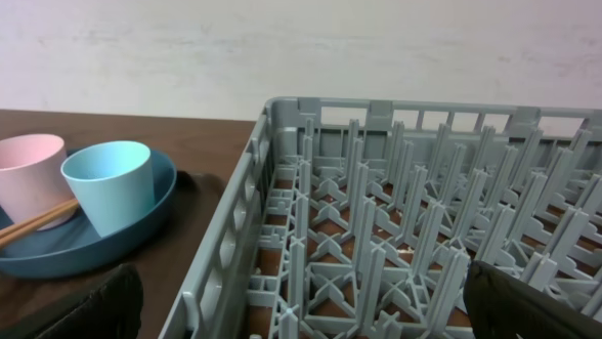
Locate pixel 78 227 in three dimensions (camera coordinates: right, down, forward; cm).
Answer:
(-23.7, 6.2, 34.8)

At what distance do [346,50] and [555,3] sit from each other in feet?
0.999

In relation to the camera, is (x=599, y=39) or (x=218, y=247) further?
(x=599, y=39)

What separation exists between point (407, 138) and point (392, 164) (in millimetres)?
43

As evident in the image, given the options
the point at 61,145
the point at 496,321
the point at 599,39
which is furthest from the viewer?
the point at 599,39

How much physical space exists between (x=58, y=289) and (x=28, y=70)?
20.64 inches

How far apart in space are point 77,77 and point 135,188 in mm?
444

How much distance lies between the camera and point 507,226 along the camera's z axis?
28.7 centimetres

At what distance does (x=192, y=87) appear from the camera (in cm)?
59.5

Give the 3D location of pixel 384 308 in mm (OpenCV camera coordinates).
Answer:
(67, 112, 267)

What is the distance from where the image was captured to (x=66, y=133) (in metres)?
0.560

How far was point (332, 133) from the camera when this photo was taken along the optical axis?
45.2cm

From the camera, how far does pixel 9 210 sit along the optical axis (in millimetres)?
314

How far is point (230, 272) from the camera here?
236mm

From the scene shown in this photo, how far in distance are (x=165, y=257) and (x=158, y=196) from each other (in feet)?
0.241

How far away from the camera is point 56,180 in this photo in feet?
1.063

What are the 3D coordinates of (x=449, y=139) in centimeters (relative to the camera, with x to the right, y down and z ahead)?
(20.0, -4.0, 44.8)

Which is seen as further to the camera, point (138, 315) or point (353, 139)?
point (353, 139)

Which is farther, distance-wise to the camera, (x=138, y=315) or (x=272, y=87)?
(x=272, y=87)

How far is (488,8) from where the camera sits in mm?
494

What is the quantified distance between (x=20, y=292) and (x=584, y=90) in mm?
779

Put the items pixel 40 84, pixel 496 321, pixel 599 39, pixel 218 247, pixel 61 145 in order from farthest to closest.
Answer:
pixel 40 84 → pixel 599 39 → pixel 61 145 → pixel 218 247 → pixel 496 321

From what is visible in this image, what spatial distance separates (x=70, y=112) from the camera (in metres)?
0.643
